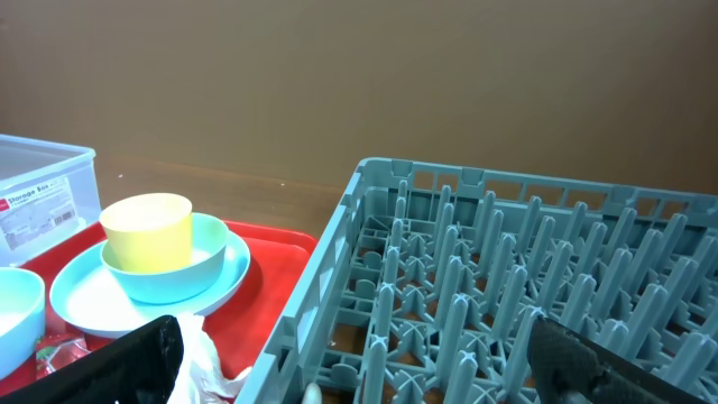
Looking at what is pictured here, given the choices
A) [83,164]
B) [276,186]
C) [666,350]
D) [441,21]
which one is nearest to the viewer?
[666,350]

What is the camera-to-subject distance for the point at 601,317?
35.8 cm

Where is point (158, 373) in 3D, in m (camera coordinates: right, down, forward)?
(-0.046, 0.040, 0.084)

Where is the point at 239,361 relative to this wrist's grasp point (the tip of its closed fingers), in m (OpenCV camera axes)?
(-0.096, 0.099, 0.206)

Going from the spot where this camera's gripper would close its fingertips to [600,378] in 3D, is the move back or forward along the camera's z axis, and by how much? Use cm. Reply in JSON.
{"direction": "back", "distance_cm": 2.7}

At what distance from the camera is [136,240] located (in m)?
0.312

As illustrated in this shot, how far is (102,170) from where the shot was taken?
0.663 metres

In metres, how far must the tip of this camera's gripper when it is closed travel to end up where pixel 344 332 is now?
0.264

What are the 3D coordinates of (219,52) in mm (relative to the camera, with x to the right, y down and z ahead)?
(-229, -249, 607)

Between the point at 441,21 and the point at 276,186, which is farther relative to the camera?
the point at 276,186

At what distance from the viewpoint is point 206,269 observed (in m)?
0.346

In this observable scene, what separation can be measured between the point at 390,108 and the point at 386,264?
286 mm

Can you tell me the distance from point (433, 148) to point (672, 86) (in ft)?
1.083

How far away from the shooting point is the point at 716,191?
532mm

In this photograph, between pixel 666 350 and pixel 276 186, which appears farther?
pixel 276 186

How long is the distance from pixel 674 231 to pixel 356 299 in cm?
36.8

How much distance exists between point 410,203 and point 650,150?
0.369 m

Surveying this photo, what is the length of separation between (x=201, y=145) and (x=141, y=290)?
416 mm

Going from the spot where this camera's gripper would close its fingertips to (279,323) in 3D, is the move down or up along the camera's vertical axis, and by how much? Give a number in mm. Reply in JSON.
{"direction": "down", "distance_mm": 37}

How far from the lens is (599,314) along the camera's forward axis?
1.174 feet

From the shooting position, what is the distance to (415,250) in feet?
1.444

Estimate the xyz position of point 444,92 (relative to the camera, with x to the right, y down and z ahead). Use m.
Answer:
(0.136, -0.165, 0.557)

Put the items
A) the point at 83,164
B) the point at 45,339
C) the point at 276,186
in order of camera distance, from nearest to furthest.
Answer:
the point at 45,339 < the point at 83,164 < the point at 276,186

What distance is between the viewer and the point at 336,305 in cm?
33.6

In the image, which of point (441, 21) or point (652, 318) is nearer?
point (652, 318)

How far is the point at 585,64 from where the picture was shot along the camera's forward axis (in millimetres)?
503

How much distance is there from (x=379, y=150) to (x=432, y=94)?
4.87 inches
